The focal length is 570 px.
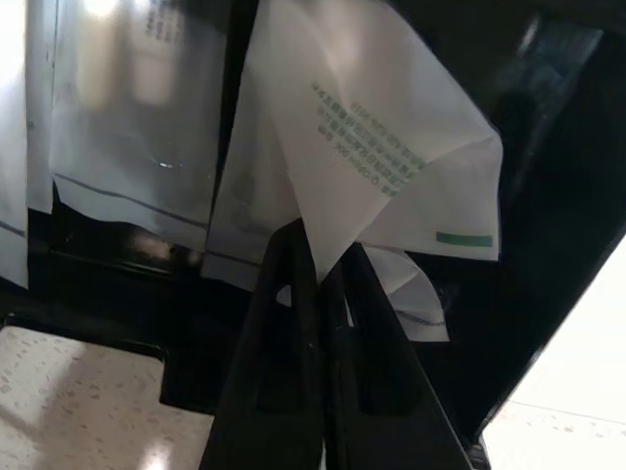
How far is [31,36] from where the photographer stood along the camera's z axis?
115 millimetres

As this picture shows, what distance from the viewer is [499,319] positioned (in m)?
0.141

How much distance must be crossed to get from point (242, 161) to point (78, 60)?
0.042m

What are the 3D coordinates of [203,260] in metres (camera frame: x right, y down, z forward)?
(-0.030, 0.007, 0.153)

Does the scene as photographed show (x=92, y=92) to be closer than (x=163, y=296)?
Yes

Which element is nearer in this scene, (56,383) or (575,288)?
(575,288)

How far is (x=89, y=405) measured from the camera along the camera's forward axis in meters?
0.214

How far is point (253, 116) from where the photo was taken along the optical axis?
0.417 feet

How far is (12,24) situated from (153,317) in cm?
7.5

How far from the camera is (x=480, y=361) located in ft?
0.473

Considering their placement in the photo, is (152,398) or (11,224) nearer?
(11,224)

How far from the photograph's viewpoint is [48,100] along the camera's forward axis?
124mm

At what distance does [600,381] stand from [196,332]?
155 mm

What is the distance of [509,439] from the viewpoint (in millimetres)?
226

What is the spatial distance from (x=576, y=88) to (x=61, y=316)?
0.432 ft

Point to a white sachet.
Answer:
(379, 164)

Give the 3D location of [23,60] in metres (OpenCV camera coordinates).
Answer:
(-0.060, -0.036, 0.114)

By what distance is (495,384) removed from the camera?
136 millimetres
